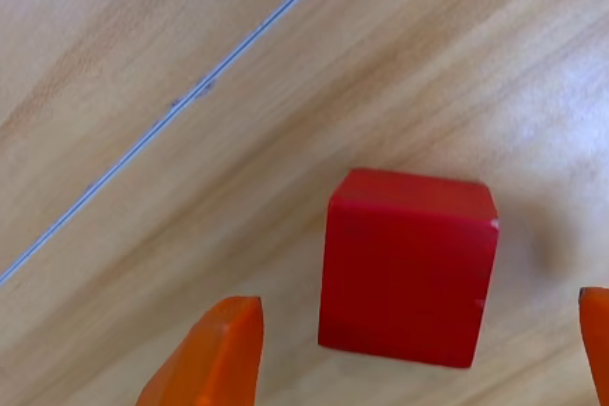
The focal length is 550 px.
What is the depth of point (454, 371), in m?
0.19
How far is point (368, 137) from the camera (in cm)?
15.9
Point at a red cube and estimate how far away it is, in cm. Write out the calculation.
Location: (406, 265)
Edge pixels: (323, 253), (491, 279)
Size in pixels = √((491 − 323)² + (279 − 253)²) = 170 px
True size ≈ 4.0 cm
Distance = focal length × true size ÷ size in pixels = 550 × 4.0 ÷ 170 = 12.9 cm
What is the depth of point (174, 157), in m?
0.17
